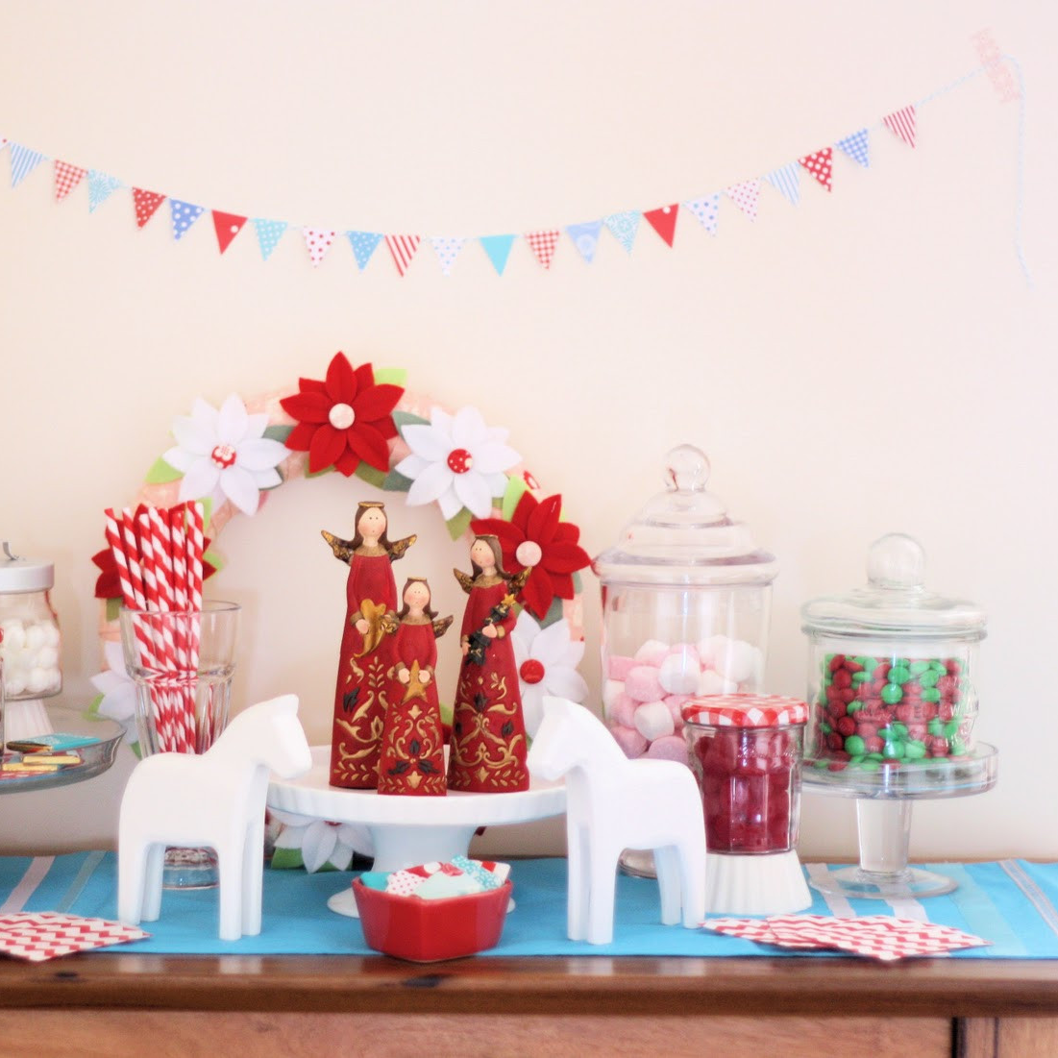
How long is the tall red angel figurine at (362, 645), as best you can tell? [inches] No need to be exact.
approximately 8 in

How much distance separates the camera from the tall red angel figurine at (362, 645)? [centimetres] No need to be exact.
approximately 166 cm

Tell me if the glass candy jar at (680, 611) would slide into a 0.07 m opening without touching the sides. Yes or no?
no

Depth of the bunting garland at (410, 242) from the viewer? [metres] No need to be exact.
approximately 1.86 m

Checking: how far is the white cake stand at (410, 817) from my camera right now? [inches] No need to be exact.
approximately 63 in

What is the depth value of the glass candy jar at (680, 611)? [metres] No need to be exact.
approximately 1.79 m

